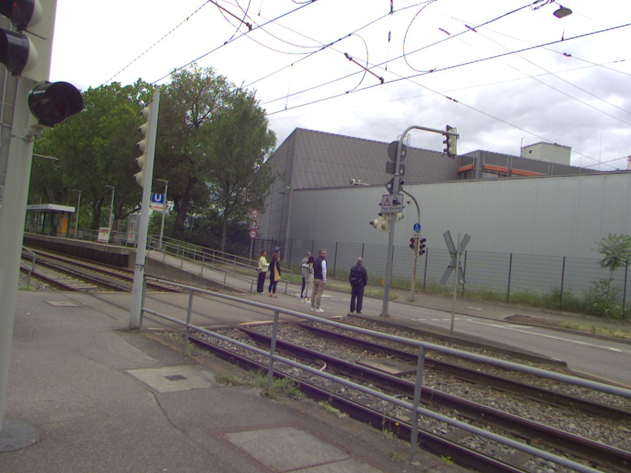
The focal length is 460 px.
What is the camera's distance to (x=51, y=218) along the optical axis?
1805 inches

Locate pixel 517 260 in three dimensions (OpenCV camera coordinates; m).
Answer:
(11.57, 1.31, 26.55)

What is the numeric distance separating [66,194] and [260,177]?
55.3 meters

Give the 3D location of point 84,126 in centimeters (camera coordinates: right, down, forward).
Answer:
(-2394, -1102, 4793)

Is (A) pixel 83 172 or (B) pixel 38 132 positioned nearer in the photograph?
(B) pixel 38 132

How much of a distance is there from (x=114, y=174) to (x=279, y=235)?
64.7 ft

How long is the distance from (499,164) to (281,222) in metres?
21.5

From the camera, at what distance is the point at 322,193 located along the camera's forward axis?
39.2m

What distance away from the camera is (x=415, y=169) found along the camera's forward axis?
45227 millimetres

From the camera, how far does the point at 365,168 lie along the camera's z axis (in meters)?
43.9

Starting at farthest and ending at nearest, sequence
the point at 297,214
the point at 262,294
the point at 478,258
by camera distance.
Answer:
1. the point at 297,214
2. the point at 478,258
3. the point at 262,294

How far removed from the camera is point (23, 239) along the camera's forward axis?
9.99ft

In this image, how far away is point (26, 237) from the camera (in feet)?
9.88

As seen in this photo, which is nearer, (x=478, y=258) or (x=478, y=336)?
(x=478, y=336)

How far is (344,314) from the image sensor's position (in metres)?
13.7

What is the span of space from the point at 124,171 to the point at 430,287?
28552 mm

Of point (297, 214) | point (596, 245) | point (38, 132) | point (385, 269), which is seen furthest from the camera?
point (297, 214)

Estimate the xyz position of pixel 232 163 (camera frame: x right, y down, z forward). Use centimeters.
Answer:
(-600, -504, 3324)

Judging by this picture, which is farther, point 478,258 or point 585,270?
point 478,258

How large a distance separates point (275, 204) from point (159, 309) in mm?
39347

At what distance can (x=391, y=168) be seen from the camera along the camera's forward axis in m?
44.6

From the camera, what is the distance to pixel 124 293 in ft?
47.2

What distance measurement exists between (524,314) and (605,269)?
5.82m
